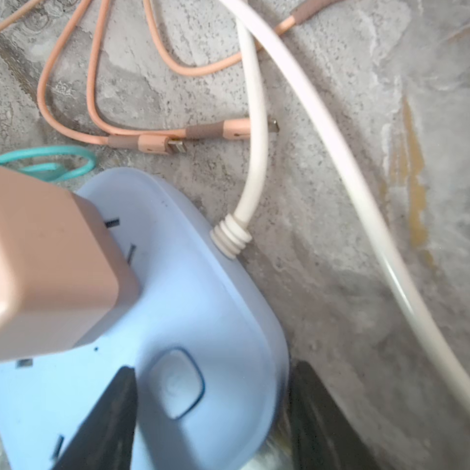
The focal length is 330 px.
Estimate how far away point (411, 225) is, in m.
0.107
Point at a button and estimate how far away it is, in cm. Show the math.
Pixel: (175, 379)
Opposite edges: (155, 396), (197, 368)
Size in the image = sqrt((197 - 155)**2 + (396 - 368)**2) = 50 px
Physical size ~ 1.5 cm
Distance from the camera = focal length * physical size / size in the image = 330 * 1.5 / 50 = 9.9 cm
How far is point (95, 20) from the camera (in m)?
0.180
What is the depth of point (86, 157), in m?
0.162
